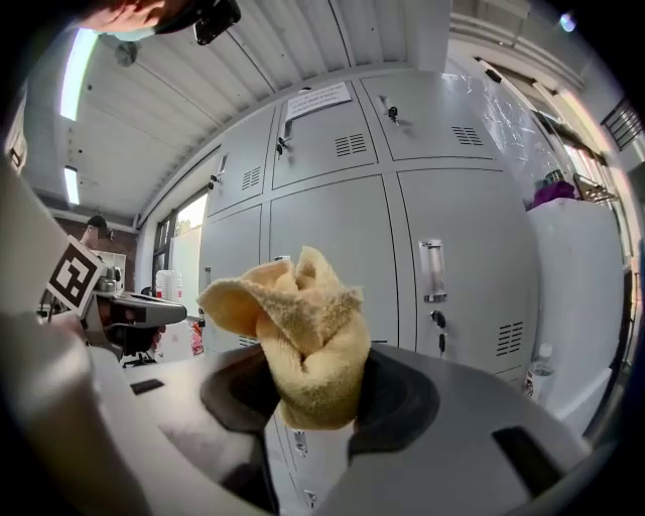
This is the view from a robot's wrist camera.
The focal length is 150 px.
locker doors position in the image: (x=343, y=252)
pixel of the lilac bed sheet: not found
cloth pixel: (x=301, y=339)
